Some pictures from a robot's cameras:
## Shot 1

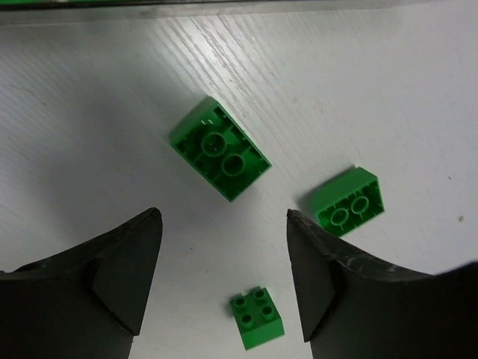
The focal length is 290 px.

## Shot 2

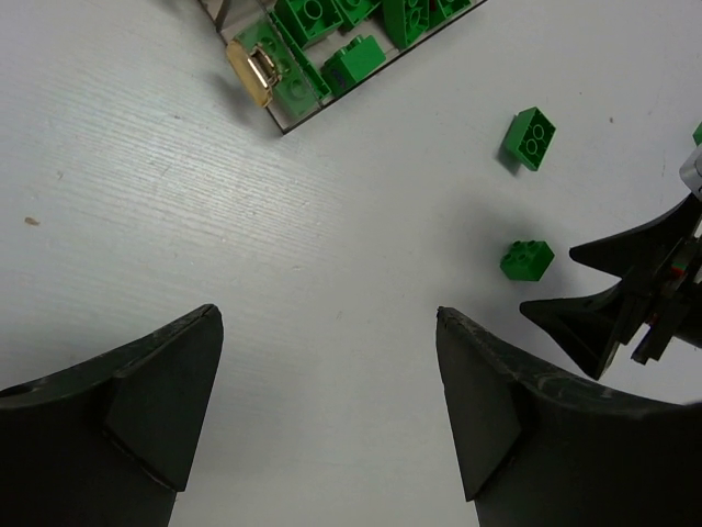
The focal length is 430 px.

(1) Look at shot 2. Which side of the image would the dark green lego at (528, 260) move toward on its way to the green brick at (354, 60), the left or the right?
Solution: left
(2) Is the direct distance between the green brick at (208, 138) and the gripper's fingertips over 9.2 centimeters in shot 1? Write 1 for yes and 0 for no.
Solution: 0
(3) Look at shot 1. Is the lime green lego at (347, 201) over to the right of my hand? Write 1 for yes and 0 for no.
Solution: 1
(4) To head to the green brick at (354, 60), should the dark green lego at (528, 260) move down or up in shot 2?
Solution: up
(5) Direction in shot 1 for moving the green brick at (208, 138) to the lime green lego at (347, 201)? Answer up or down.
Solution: down
